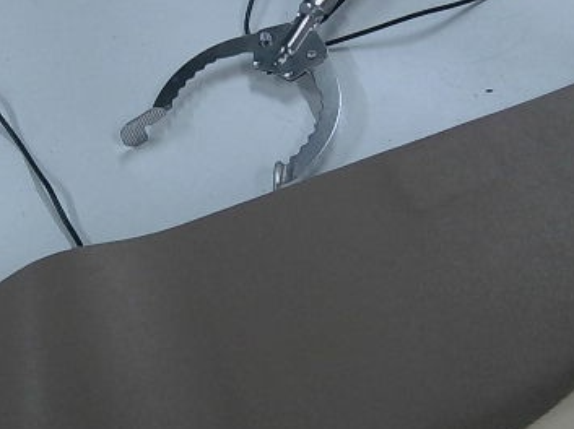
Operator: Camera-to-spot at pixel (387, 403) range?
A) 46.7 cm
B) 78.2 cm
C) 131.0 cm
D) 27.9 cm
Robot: D)
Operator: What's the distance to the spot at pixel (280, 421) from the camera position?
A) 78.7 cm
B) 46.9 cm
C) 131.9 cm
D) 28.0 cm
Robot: D)
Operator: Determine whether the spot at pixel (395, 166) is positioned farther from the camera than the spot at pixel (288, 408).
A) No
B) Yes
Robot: B)
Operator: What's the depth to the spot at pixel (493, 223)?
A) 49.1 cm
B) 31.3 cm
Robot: B)
